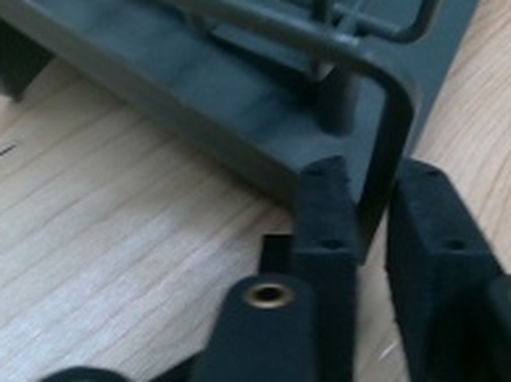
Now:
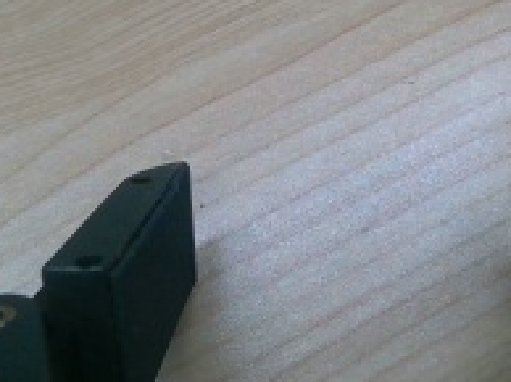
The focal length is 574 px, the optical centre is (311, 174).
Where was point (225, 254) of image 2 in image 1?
out of view
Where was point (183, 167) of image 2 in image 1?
out of view
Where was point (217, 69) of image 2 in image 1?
out of view
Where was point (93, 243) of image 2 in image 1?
on the gripper
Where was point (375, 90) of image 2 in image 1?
out of view
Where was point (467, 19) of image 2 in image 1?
out of view
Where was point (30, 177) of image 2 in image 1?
out of view
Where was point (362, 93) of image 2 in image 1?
out of view
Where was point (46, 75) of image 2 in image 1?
out of view
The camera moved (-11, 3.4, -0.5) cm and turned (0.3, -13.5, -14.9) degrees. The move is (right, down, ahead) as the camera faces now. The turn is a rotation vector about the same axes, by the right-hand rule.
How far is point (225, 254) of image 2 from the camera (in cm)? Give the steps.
Same point in image 1: out of view, so can't triangulate
Depth ≈ 11.1 cm
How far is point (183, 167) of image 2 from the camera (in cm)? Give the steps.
Same point in image 1: out of view, so can't triangulate
Depth ≈ 9.1 cm
